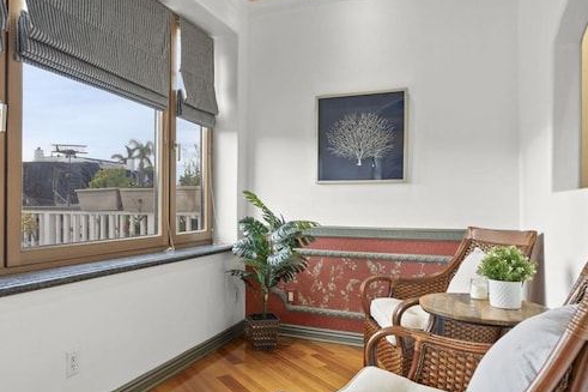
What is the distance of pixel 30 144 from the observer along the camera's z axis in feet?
7.08

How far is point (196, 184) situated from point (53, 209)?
4.90 ft

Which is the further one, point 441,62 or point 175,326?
point 441,62

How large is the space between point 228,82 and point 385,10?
143cm

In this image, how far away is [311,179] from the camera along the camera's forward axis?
3741 millimetres

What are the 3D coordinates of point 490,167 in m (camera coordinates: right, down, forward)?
(1.43, -0.21, 3.31)

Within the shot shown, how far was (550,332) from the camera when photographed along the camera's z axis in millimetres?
933

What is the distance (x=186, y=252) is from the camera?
3110 mm

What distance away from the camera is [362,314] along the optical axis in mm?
3516

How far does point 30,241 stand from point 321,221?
223cm

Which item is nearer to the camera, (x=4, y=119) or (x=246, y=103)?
(x=4, y=119)

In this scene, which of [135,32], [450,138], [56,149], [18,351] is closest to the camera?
[18,351]

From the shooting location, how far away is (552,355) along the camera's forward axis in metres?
0.85

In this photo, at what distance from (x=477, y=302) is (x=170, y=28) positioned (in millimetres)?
2753

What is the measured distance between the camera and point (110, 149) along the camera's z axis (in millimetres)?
2727

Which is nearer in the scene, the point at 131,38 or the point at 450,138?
the point at 131,38

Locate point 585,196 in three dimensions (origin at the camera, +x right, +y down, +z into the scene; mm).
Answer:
(1084, 1, 1711)

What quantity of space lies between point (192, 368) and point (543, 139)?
8.52 ft

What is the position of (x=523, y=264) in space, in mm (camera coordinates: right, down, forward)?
(1041, 312, 2057)

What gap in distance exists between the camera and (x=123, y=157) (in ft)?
9.28

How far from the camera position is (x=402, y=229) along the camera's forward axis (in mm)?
3472

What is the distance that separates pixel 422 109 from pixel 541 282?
149 centimetres

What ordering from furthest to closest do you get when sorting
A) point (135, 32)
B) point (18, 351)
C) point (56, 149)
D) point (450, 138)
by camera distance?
1. point (450, 138)
2. point (135, 32)
3. point (56, 149)
4. point (18, 351)
